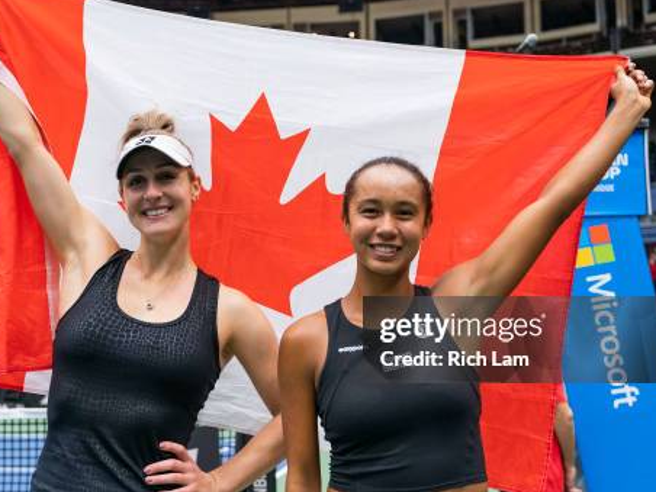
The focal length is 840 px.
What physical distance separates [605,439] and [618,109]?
6.88ft

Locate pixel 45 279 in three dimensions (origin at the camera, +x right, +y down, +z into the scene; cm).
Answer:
(-109, 13, 319)

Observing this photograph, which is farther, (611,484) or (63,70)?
(611,484)

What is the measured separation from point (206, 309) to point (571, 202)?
3.50ft

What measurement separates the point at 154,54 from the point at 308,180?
0.87 meters

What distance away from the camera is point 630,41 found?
2982cm

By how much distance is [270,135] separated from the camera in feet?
11.8

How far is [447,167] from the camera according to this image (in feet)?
11.7

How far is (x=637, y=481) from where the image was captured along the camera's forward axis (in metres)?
4.15

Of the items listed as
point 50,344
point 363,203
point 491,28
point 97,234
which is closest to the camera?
point 363,203

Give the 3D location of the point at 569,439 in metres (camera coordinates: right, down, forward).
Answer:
(1.34, 1.07, 4.73)

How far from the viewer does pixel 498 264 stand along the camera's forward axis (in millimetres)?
2286

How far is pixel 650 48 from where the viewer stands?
29.0 m

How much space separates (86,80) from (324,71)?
1.03m

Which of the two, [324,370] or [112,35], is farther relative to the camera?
[112,35]

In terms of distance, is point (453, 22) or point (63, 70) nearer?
point (63, 70)

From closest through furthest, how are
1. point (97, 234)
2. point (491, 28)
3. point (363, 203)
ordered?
1. point (363, 203)
2. point (97, 234)
3. point (491, 28)

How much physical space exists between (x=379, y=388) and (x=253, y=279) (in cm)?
151

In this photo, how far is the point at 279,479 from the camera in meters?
7.81

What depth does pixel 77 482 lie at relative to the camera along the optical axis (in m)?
2.21

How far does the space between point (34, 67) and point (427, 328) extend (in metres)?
2.19

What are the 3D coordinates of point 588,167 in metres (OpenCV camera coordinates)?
(0.75, -0.22, 2.45)

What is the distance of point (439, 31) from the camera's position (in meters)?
33.4
